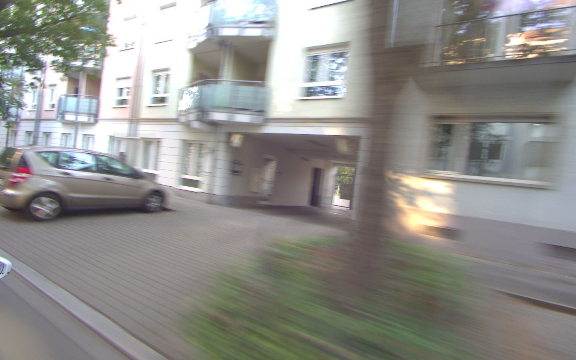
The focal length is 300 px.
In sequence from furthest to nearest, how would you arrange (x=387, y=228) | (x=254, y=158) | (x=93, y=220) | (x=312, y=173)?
(x=312, y=173)
(x=254, y=158)
(x=93, y=220)
(x=387, y=228)

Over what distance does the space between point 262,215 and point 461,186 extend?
5841 millimetres

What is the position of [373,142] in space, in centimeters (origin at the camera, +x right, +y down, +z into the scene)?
(61, -32, 216)

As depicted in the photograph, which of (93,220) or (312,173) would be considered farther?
(312,173)

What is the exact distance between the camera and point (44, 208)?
6286 mm

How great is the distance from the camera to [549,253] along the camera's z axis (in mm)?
6180

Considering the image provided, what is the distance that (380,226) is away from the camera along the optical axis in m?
2.10

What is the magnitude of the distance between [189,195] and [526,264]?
1072 cm

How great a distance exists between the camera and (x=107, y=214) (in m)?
7.83

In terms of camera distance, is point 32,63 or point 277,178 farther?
point 277,178

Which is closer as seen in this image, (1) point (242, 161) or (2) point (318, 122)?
(2) point (318, 122)

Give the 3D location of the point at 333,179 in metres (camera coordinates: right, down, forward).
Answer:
(3.10, -0.59, 20.69)

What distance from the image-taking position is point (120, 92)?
51.5 feet

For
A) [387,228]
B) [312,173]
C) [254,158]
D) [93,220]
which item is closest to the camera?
[387,228]

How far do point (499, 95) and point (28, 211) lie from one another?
7.95 m

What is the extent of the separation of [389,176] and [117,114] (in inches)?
648

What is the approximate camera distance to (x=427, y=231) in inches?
290

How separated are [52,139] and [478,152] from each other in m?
24.2

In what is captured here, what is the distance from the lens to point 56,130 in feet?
61.5

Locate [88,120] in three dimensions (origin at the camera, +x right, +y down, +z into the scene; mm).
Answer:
(-10797, -3491, 15903)

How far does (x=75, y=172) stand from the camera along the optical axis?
676cm

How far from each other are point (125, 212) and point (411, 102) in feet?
27.5

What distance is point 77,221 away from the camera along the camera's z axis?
263 inches
